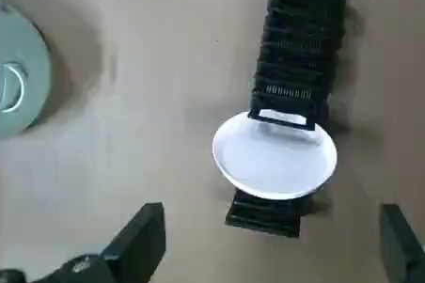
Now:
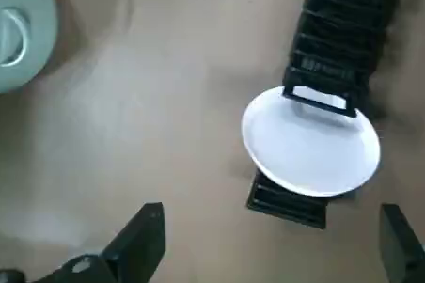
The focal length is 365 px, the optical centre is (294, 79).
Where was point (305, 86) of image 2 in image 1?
[269, 109]
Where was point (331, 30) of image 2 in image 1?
[287, 57]
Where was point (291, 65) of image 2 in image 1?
[254, 90]
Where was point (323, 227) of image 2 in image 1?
[298, 236]
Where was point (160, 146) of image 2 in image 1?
[146, 177]
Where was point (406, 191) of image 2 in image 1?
[374, 198]
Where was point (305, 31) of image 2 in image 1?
[264, 60]
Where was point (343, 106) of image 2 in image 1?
[304, 122]
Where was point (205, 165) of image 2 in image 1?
[188, 192]
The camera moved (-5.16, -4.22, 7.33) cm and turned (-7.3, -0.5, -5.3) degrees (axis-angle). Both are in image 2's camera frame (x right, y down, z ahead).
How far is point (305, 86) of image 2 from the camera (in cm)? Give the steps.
In image 1: (269, 109)
Lens distortion: small
Without the rotation = (269, 109) rotated by (7.3, 0.5, 5.3) degrees = (272, 60)
Disparity in x = 272 - 305 = -33 px
Pixels from centre = 272 - 294 = -22 px
Depth = (focal length * move right - pixels from centre * move ahead) / disparity = (365 * (-5.16) - (-22) * 7.33) / (-33) = (-1883.4 - (-161.26)) / (-33) = -1722.14 / (-33) = 52.2 cm
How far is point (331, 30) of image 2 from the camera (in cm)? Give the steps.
In image 1: (287, 57)
Lens distortion: small
Without the rotation = (287, 57) rotated by (7.3, 0.5, 5.3) degrees = (294, 9)
Disparity in x = 294 - 331 = -37 px
Pixels from centre = 294 - 294 = 0 px
Depth = (focal length * move right - pixels from centre * move ahead) / disparity = (365 * (-5.16) - 0 * 7.33) / (-37) = (-1883.4 - 0) / (-37) = -1883.4 / (-37) = 50.9 cm
